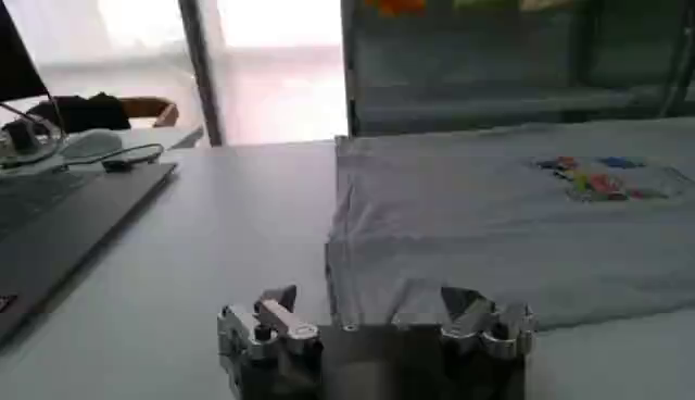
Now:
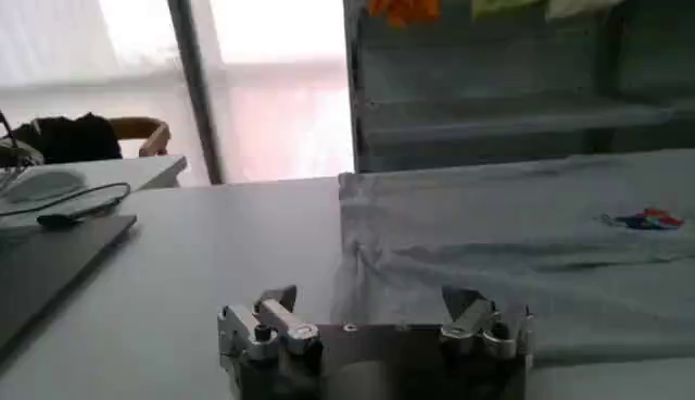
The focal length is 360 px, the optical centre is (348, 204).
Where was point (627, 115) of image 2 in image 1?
[591, 100]
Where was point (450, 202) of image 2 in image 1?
[418, 155]
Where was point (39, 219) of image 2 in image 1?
[103, 163]
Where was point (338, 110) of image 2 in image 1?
[334, 93]
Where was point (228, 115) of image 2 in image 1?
[231, 97]
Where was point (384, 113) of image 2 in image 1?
[376, 95]
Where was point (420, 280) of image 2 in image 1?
[389, 198]
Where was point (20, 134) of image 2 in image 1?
[41, 110]
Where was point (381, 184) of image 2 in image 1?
[367, 144]
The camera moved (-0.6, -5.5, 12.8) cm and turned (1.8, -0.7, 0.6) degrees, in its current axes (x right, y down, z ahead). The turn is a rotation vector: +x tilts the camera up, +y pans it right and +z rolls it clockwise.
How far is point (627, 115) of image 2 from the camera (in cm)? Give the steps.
Same point in image 1: (591, 100)
Lens distortion: small
With the camera's turn undone = (591, 100) rotated by (-1.8, 0.7, -0.6) degrees = (594, 109)
Shift in x = 594 - 627 = -33 px
Pixels from centre = 594 - 348 = 246 px
Depth = (focal length × move right - pixels from centre × move ahead) / shift = (360 × (-0.6) - 246 × 12.8) / (-33) = (-216 - 3148.8) / (-33) = -3364.8 / (-33) = 102.0 cm
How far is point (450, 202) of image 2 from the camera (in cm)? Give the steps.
Same point in image 1: (418, 155)
Lens distortion: small
With the camera's turn undone = (418, 155) rotated by (-1.8, 0.7, -0.6) degrees = (422, 166)
Shift in y = 166 - 202 = -36 px
Pixels from centre = 166 - 204 = -38 px
Depth = (focal length × move down - pixels from centre × move ahead) / shift = (360 × (-5.5) - (-38) × 12.8) / (-36) = (-1980 - (-486.4)) / (-36) = -1493.6 / (-36) = 41.5 cm
